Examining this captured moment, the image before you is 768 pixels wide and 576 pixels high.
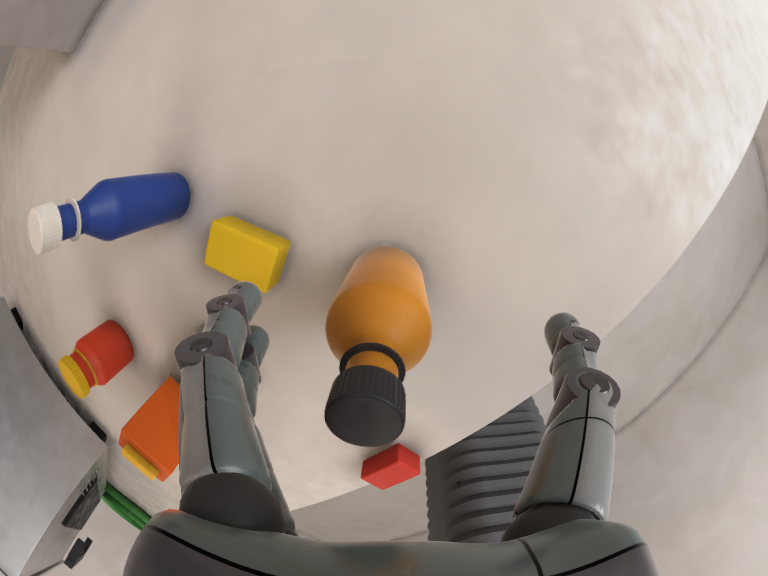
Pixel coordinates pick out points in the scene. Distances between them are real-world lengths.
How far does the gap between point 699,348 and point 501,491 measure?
7.075 feet

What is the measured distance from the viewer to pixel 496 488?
453 mm

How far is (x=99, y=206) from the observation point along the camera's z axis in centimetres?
11.4

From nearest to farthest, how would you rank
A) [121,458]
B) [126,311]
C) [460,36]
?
[460,36] < [126,311] < [121,458]

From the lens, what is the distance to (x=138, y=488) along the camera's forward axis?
520 mm

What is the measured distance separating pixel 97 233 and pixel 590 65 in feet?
1.255

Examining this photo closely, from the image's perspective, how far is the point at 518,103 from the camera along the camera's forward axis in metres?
0.166

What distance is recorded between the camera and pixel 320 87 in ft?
0.562

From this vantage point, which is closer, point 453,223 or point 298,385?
point 453,223

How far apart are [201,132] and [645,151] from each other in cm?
38.3

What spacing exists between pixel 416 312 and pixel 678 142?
311 millimetres

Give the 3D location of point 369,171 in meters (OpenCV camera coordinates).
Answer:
(-0.010, -0.082, 0.193)

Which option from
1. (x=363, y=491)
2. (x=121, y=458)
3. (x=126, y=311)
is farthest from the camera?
(x=363, y=491)

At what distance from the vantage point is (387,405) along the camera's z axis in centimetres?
8.6

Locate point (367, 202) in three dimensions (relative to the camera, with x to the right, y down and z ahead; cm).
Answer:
(-1.2, -6.1, 20.1)

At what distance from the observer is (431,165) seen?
18.9cm

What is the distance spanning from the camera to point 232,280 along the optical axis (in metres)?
0.230

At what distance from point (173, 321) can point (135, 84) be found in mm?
257

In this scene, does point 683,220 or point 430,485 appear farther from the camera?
point 430,485

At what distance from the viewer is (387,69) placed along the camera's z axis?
164 millimetres

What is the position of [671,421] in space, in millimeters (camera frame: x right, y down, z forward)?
(1917, 890, 1102)

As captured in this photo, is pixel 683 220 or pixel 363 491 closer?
pixel 683 220

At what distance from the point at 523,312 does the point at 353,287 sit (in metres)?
0.158
